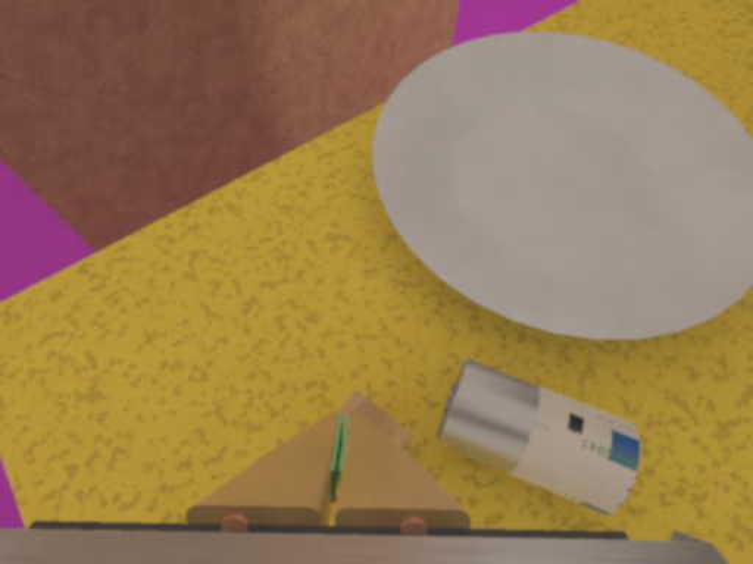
Prompt: How should I move — left/right, up/down — so the gripper aims at the plate at (x=569, y=184) (centimeters)? Use a full sentence.
Response: The end effector points straight at the plate at (x=569, y=184) after shifting 10.7 centimeters to the right and 6.1 centimeters up.

Prompt: quick check: the battery at (x=540, y=436) left or right of the tool tip
Use a full sentence.
Response: The battery at (x=540, y=436) lies to the gripper's right.

Prompt: Q: how far are the fingertips from pixel (x=522, y=103) (centimeters)? Use a full sentence.
Response: The straight-line distance between the gripper tips and pixel (x=522, y=103) is 21.2 centimeters.

Prompt: Pixel (x=525, y=52) and pixel (x=406, y=344), which one is more close to the robot fingers? Use a full sentence.
Response: The hand is nearer to either pixel (x=525, y=52) or pixel (x=406, y=344), and that one is pixel (x=406, y=344).

